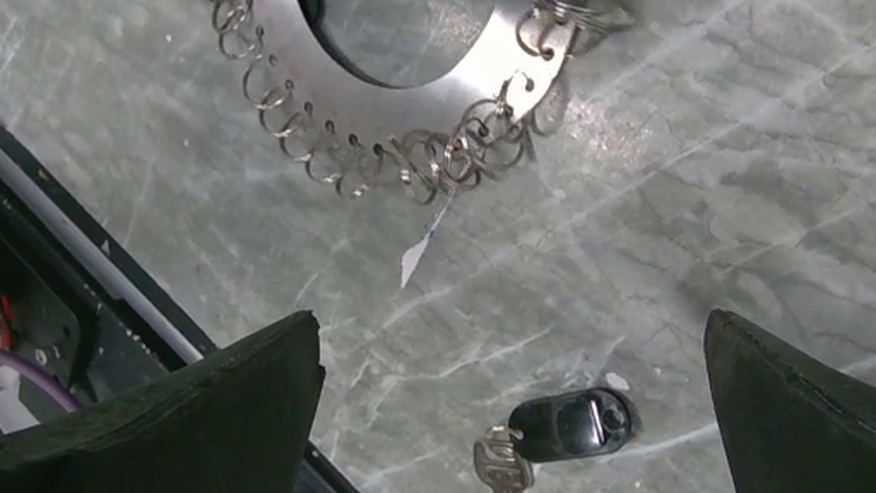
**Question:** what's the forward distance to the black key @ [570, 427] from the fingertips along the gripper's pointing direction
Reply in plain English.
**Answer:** Along the gripper's pointing direction, the black key @ [570, 427] lies ahead of the fingertips by 0.7 in.

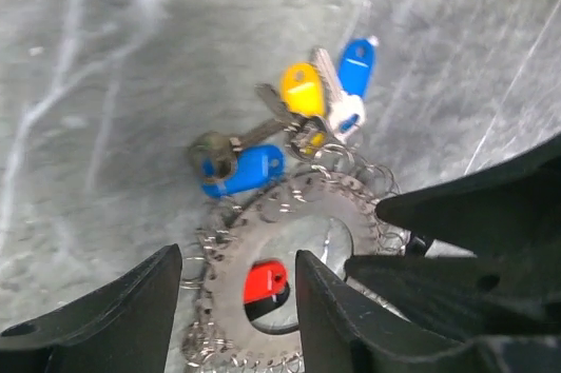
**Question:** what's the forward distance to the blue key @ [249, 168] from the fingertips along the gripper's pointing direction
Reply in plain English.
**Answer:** Along the gripper's pointing direction, the blue key @ [249, 168] lies ahead of the fingertips by 2.7 in.

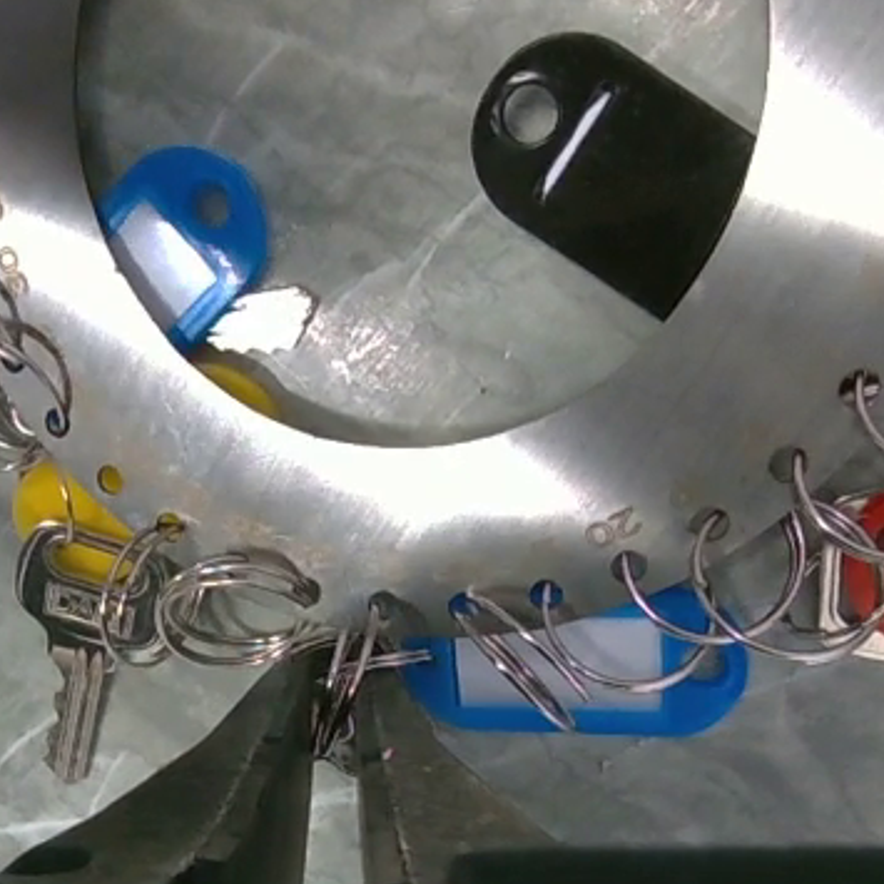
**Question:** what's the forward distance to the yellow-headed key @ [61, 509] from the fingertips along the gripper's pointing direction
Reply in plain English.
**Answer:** Along the gripper's pointing direction, the yellow-headed key @ [61, 509] lies ahead of the fingertips by 0.8 in.

